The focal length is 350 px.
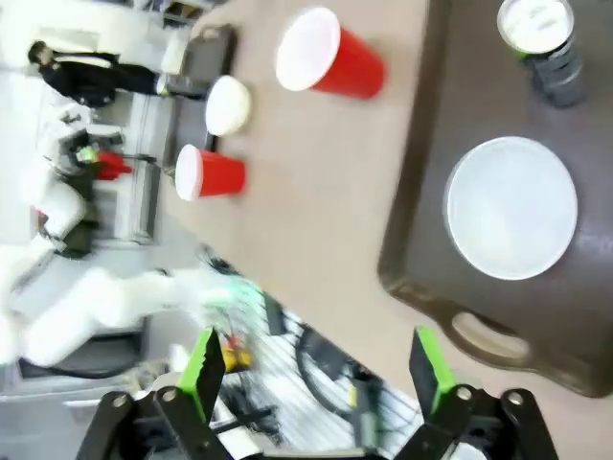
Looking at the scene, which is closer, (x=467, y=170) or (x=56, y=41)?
(x=467, y=170)

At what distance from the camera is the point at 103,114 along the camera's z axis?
128.12 inches

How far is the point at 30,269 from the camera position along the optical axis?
704mm

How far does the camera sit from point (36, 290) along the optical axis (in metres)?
3.325

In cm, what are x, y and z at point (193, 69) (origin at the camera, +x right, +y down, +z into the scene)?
(-30.4, -44.9, 82.6)

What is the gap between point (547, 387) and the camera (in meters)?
0.256

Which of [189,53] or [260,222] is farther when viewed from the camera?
[189,53]

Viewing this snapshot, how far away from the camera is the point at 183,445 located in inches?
2.76

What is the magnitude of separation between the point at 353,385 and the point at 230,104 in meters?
0.549

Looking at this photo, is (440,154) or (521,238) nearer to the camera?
(521,238)

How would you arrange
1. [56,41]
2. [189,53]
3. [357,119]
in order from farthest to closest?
[56,41] → [189,53] → [357,119]

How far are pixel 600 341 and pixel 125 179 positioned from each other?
167.70 inches

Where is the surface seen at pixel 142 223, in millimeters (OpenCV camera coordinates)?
(-2026, -165, 3954)

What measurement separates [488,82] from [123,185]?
4.138 m

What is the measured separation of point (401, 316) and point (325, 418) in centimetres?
43.7

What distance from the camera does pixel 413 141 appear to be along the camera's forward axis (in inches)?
13.64

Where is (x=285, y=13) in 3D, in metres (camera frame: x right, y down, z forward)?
(-0.038, -0.401, 0.536)

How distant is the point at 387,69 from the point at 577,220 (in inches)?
11.03

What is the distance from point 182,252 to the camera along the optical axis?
10.333 feet

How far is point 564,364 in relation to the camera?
0.237m

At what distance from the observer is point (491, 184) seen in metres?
0.289

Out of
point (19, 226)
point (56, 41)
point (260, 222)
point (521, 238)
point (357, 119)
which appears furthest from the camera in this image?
point (19, 226)

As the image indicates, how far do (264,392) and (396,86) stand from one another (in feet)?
2.647
